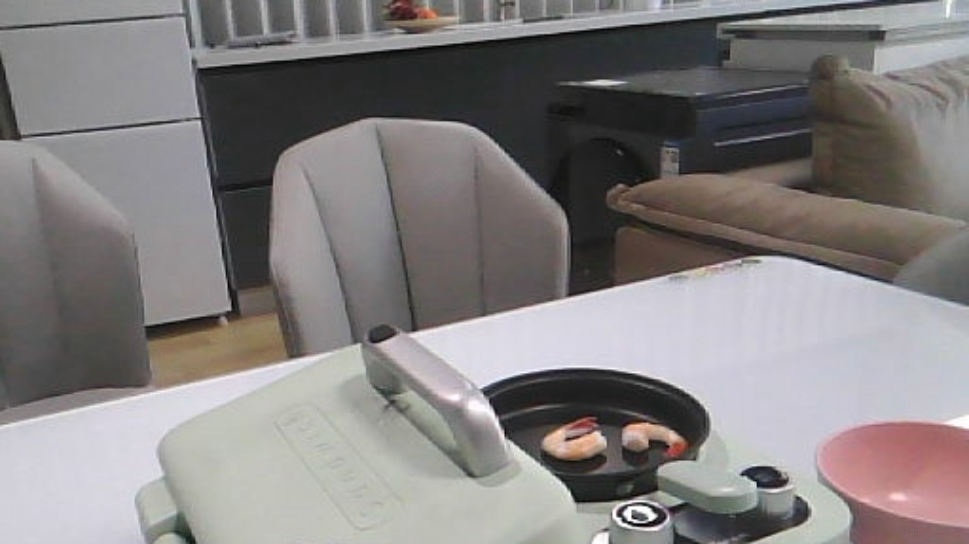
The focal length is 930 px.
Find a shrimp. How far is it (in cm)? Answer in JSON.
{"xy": [577, 442], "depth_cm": 61.0}
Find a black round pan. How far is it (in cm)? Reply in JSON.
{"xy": [543, 400], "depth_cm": 68.1}
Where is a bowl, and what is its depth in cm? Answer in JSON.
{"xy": [935, 491], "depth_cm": 57.5}
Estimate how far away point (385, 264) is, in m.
1.49
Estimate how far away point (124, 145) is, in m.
3.17
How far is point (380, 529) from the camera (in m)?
0.44
